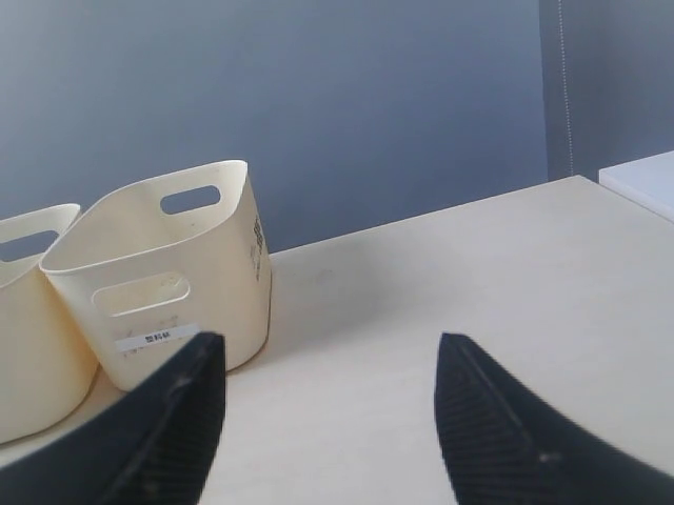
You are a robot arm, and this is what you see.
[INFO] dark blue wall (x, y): (369, 105)
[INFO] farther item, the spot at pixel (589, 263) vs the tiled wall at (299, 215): no tiled wall in this image
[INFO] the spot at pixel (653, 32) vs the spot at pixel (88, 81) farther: the spot at pixel (88, 81)
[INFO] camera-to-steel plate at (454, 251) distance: no steel plate visible
